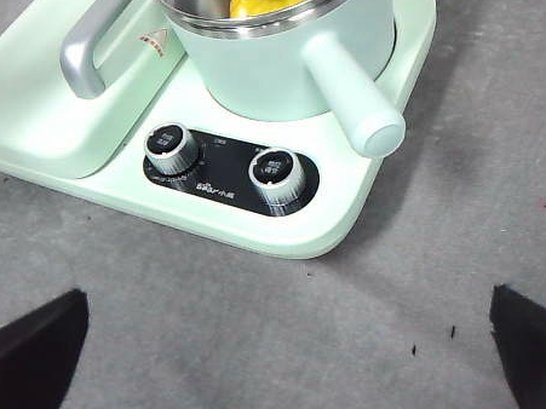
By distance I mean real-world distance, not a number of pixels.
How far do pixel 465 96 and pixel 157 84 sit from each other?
242mm

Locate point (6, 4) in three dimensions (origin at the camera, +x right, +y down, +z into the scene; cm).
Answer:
(-33.2, -25.0, 68.1)

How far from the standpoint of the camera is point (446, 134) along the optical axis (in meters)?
0.408

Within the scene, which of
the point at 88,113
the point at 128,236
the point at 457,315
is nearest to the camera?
the point at 457,315

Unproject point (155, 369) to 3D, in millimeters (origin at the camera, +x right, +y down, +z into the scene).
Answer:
(-77, 109, 370)

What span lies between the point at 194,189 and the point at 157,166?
1.21 inches

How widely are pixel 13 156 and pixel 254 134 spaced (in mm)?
182

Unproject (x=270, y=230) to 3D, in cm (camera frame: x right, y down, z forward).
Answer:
(-0.1, 1.6, 33.9)

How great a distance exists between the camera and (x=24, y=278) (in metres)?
0.439

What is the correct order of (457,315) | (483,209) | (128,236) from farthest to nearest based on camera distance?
(128,236)
(483,209)
(457,315)

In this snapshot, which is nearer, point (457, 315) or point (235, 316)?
point (457, 315)

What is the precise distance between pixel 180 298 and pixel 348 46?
0.208 metres

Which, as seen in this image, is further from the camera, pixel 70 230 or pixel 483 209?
pixel 70 230

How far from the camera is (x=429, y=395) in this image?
317 millimetres

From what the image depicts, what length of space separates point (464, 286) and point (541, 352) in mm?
256

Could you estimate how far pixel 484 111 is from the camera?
1.345ft

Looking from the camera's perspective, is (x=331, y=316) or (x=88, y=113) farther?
(x=88, y=113)

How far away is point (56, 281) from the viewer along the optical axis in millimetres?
430

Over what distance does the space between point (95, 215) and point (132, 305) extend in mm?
96

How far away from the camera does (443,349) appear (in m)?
0.328

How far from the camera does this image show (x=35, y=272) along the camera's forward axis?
440 mm

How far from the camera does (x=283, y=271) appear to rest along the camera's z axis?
38.3cm

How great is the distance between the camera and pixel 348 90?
30.0 centimetres
